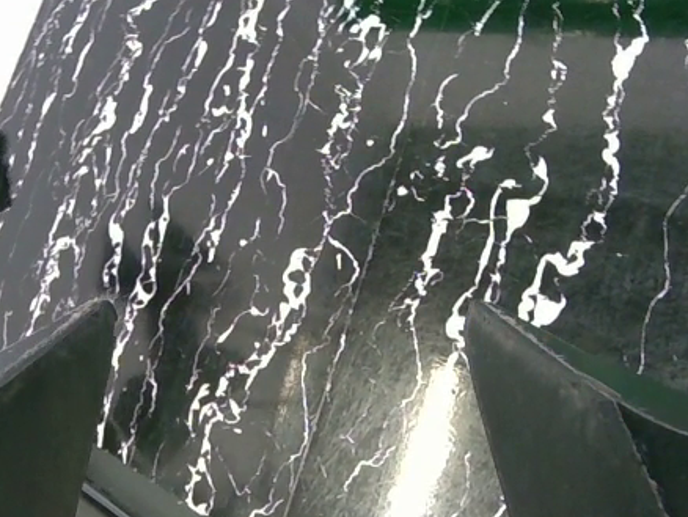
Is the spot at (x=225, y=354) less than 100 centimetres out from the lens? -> Yes.
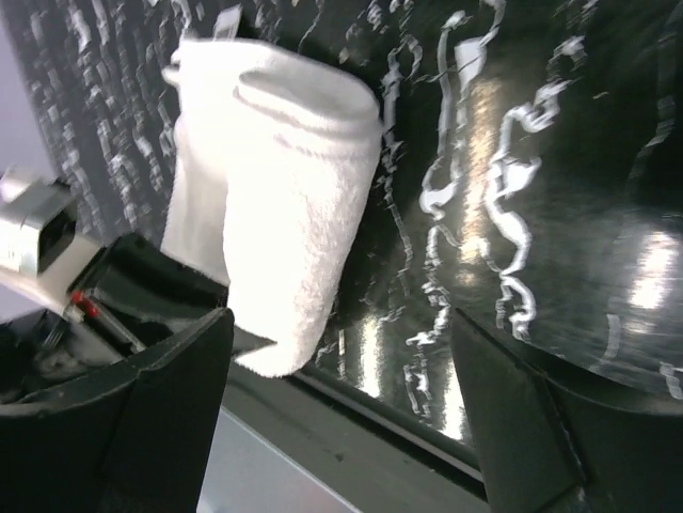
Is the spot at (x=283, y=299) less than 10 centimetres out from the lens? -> No.
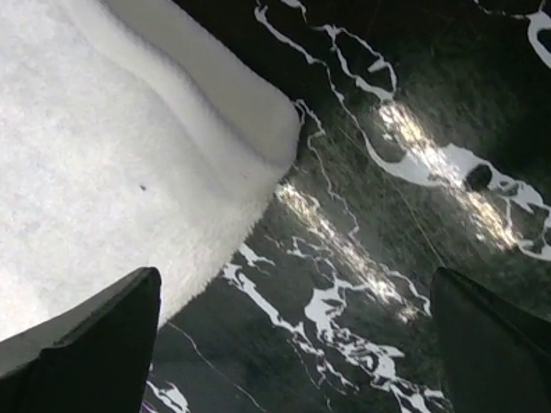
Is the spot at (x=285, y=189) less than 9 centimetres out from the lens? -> No.
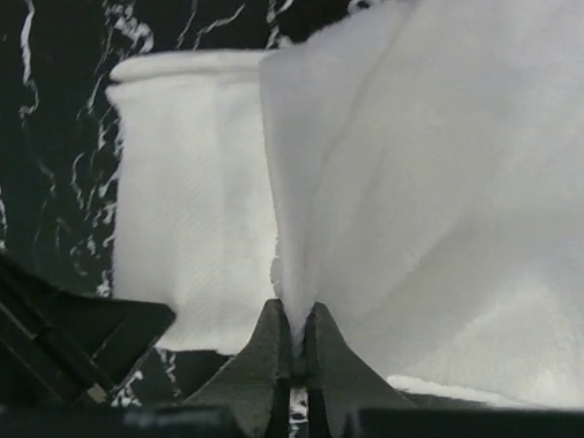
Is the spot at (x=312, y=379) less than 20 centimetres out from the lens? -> Yes.
